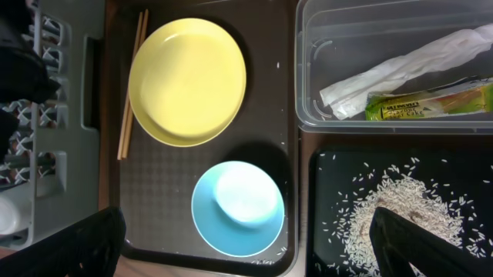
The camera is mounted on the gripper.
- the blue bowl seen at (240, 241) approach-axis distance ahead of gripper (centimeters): 17.3
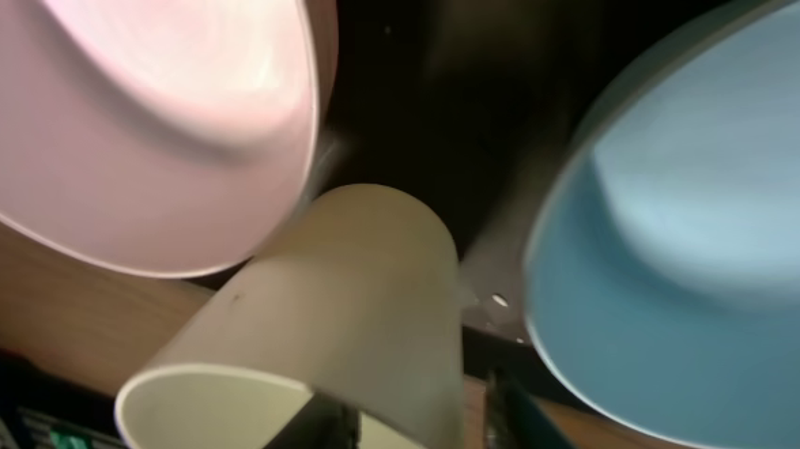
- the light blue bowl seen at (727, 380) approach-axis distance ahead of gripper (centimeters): 3.1
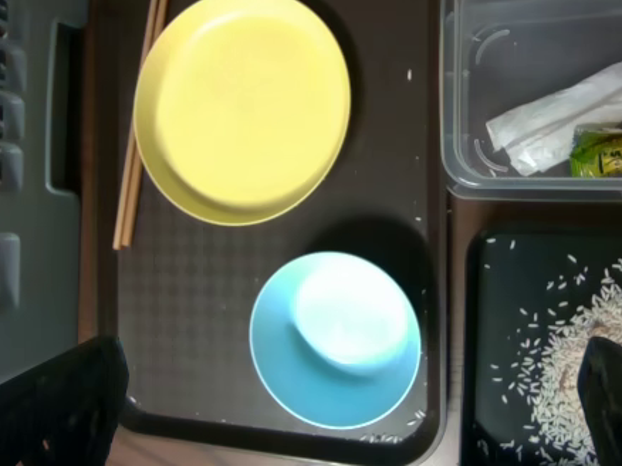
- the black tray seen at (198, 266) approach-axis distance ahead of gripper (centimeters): 26.2
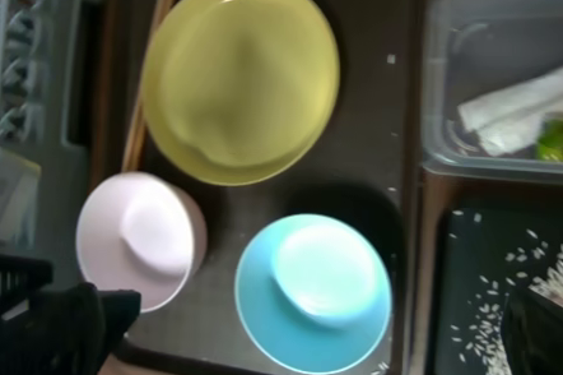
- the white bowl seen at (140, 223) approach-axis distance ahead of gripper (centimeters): 27.1
